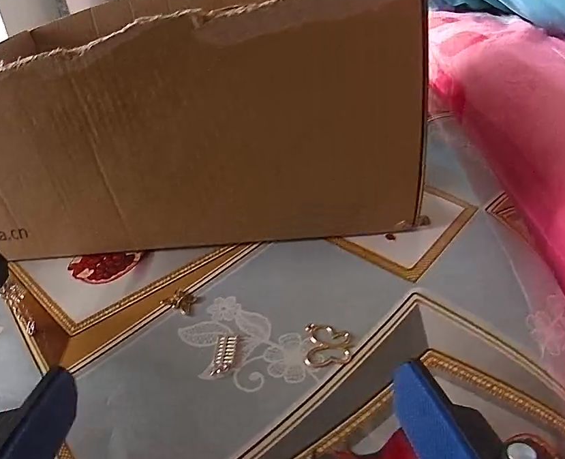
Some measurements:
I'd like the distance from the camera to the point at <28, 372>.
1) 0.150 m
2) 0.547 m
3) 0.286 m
1
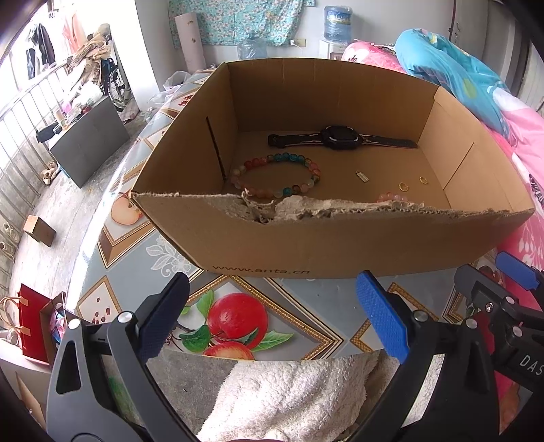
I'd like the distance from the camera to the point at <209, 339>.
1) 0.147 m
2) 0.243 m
1
